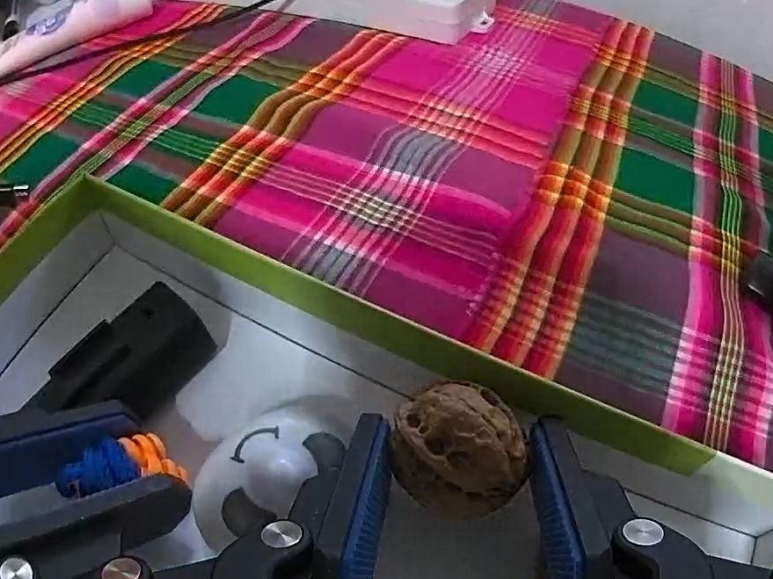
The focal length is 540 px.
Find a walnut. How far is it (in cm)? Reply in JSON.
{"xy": [459, 452], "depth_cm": 10.3}
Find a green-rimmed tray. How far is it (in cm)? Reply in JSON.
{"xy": [318, 286], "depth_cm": 12.7}
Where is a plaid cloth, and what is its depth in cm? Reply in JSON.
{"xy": [459, 128], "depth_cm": 22.9}
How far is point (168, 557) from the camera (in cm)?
11.2
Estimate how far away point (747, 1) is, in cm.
33.0
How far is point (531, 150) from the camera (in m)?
0.224
